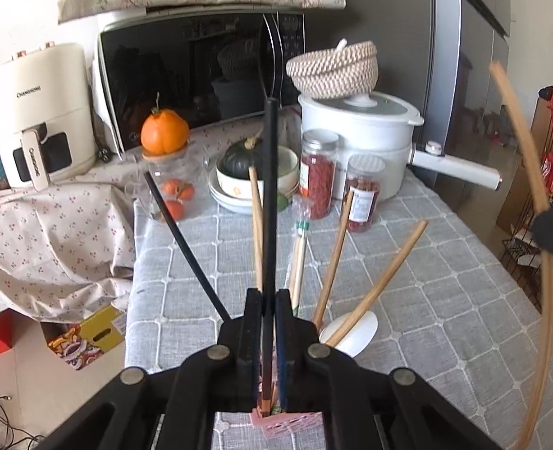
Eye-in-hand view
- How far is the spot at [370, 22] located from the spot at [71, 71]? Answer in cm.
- 70.7 centimetres.
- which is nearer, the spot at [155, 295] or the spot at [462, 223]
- The spot at [155, 295].
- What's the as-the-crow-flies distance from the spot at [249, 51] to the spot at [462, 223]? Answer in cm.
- 55.5 centimetres.
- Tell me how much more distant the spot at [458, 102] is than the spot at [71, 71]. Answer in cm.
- 14.1 centimetres.
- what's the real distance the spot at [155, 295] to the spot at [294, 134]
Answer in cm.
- 53.7 centimetres.
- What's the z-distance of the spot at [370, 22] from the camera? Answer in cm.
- 55.1 centimetres.
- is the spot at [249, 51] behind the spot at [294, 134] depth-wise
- Nope.
